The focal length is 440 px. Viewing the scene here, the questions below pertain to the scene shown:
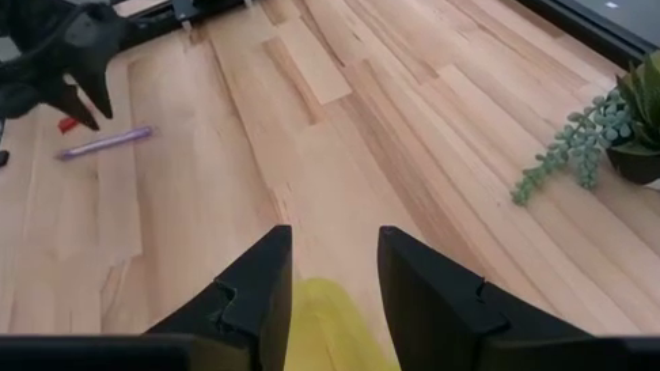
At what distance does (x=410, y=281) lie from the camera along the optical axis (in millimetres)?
84

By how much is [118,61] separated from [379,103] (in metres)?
0.437

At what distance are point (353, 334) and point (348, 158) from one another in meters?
0.184

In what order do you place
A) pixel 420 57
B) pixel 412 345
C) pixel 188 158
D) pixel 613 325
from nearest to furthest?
pixel 412 345
pixel 613 325
pixel 188 158
pixel 420 57

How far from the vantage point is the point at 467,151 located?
441 millimetres

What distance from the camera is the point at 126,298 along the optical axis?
0.399 meters

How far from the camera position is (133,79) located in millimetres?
630

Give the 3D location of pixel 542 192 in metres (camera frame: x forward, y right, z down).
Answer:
(0.398, 0.185, 0.006)

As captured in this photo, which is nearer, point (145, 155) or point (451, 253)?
point (451, 253)

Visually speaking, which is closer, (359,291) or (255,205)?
(359,291)

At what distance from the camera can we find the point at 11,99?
1.301 ft

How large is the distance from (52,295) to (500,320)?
0.468 m

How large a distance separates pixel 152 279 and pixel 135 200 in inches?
4.31

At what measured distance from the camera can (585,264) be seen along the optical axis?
1.161 feet

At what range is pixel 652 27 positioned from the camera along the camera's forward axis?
1.841m

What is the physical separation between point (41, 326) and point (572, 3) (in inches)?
26.43

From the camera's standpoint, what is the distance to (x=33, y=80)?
416mm

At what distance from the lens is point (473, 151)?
440mm

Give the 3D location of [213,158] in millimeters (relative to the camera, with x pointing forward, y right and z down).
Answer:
(495, -133, -31)

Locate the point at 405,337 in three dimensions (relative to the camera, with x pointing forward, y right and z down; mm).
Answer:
(90, 15, 30)

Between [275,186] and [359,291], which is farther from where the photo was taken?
[275,186]

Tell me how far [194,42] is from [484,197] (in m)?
0.491

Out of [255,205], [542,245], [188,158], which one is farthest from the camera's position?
[188,158]
